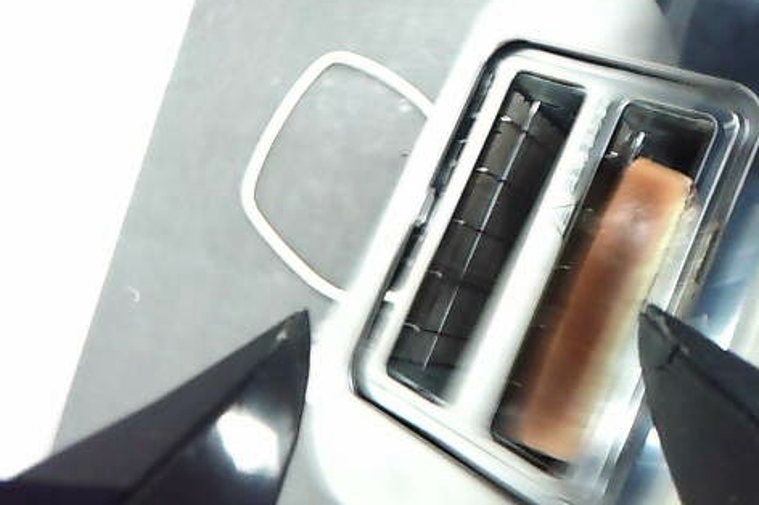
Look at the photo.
**Question:** Left or right of the gripper: the brown crust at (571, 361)? Tell me briefly.
**Answer:** The answer is right.

**Question:** Along the approach axis only, how far from the fingertips to the brown crust? Tell me briefly.
**Answer:** Something like 11 cm.

